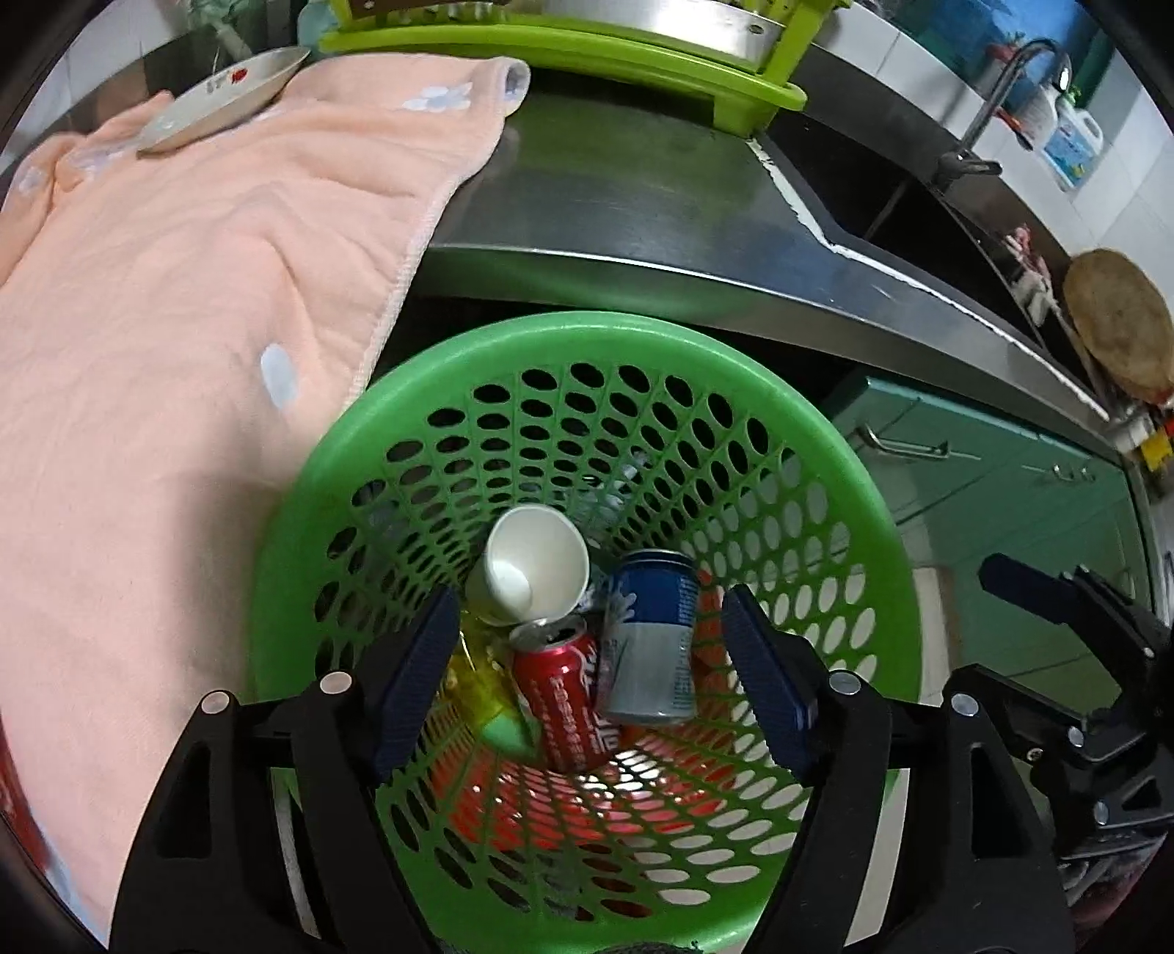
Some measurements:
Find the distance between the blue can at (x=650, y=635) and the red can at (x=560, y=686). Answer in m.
0.066 metres
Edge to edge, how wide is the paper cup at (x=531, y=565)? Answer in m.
I'd say 0.071 metres.
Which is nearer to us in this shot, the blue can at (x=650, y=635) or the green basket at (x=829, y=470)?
The green basket.
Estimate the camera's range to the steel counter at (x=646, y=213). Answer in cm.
Approximately 19.6 centimetres.
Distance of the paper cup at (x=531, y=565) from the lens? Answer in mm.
The camera is 287 millimetres from the paper cup at (x=531, y=565).
